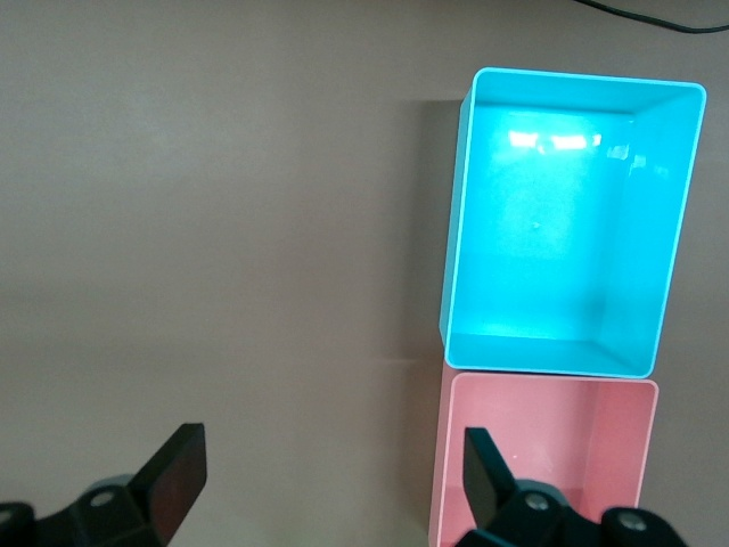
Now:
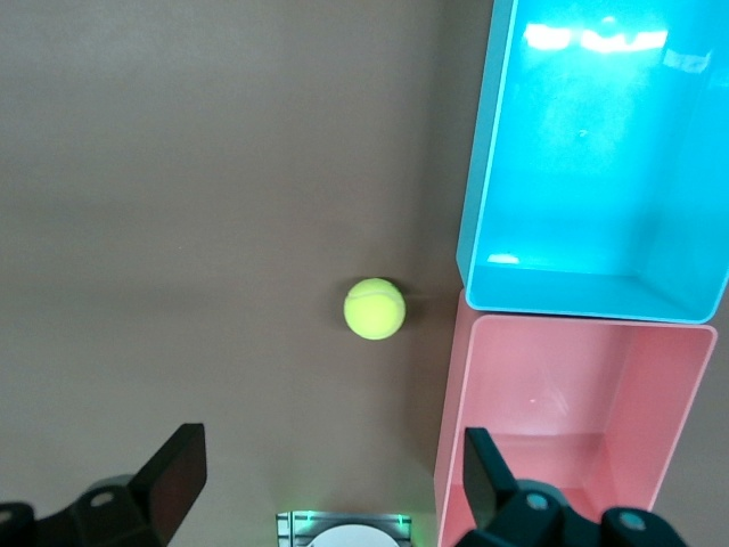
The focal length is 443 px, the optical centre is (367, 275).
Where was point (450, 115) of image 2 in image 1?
[429, 212]
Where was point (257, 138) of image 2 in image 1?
[275, 230]
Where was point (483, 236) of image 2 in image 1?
[457, 307]
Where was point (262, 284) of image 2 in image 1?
[274, 350]
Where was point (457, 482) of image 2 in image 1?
[447, 538]
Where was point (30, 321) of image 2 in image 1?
[69, 384]
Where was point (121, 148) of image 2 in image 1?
[164, 238]
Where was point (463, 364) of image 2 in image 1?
[446, 417]
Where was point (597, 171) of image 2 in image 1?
[551, 254]
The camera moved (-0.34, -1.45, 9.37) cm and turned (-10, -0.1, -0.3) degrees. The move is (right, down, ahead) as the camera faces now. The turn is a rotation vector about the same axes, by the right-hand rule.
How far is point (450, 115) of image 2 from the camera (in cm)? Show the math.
In image 1: (429, 212)
Lens distortion: small
Corrected for the turn = (429, 212) rotated by (10, 0.1, 0.3) degrees = (433, 131)
Shift in x = 433 − 450 = -17 px
Pixels from centre = 433 − 367 = 66 px
Depth = (focal length × move right − pixels from centre × move ahead) ÷ shift = (443 × (-0.34) − 66 × 9.37) ÷ (-17) = (-150.62 − 618.42) ÷ (-17) = -769.04 ÷ (-17) = 45.2 cm
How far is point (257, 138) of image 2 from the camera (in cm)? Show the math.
In image 1: (275, 230)
Lens distortion: small
Corrected for the turn = (275, 230) rotated by (10, 0.1, 0.3) degrees = (273, 149)
Shift in x = 273 − 257 = 16 px
Pixels from centre = 273 − 367 = -94 px
Depth = (focal length × move right − pixels from centre × move ahead) ÷ shift = (443 × (-0.34) − (-94) × 9.37) ÷ 16 = (-150.62 − (-880.78)) ÷ 16 = 730.16 ÷ 16 = 45.6 cm
